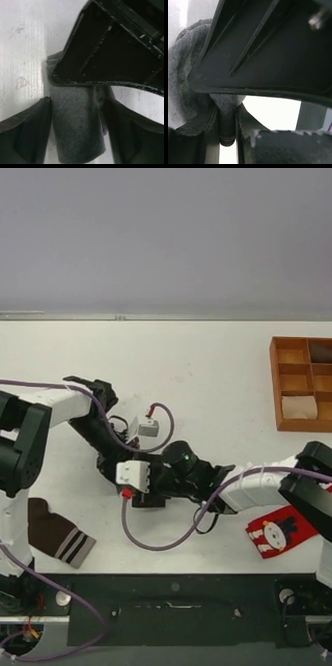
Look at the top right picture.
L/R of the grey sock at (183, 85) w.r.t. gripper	Left
